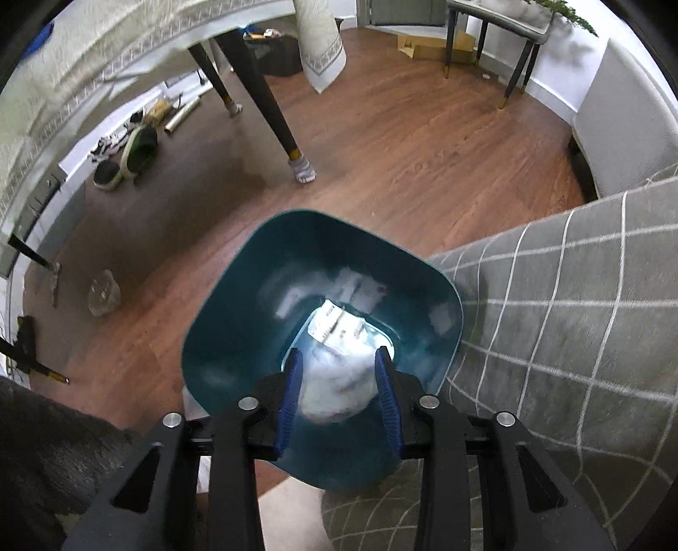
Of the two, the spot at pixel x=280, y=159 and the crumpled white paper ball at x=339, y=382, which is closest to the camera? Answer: crumpled white paper ball at x=339, y=382
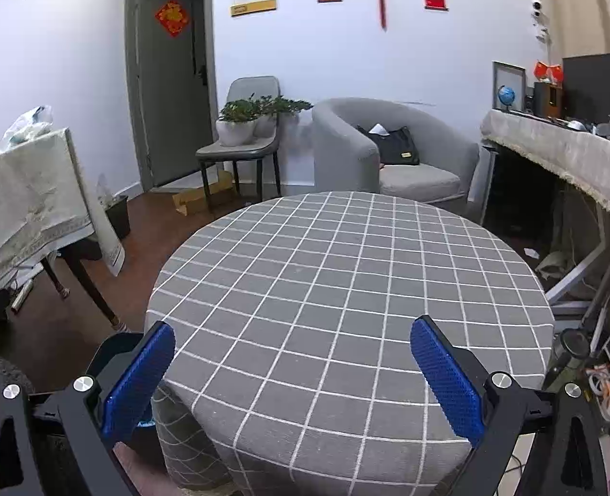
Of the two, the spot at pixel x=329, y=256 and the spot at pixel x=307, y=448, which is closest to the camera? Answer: spot at pixel x=307, y=448
